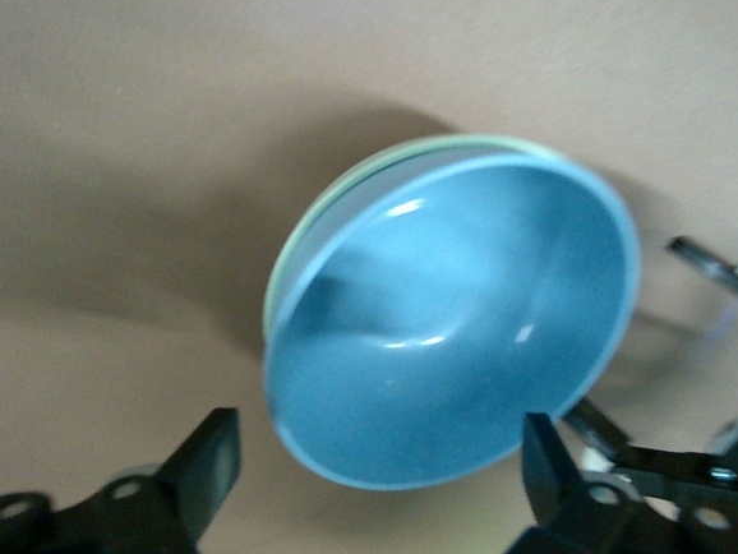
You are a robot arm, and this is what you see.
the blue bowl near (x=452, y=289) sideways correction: Right by 3 cm.
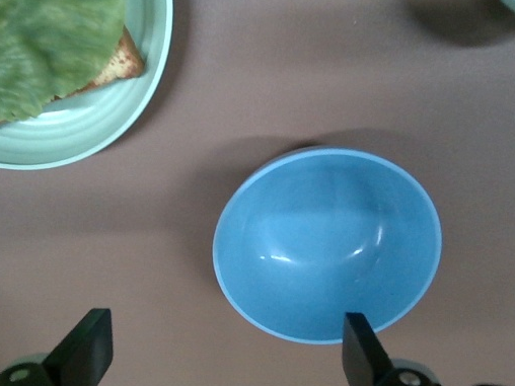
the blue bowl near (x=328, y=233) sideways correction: Right by 7 cm.
